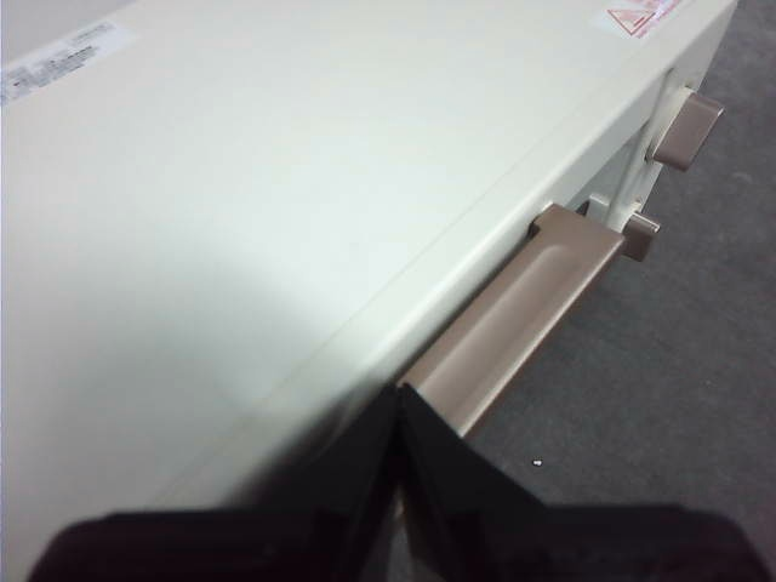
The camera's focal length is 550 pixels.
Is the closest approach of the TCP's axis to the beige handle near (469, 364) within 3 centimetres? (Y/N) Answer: Y.
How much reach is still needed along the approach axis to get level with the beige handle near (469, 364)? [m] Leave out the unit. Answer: 0.030
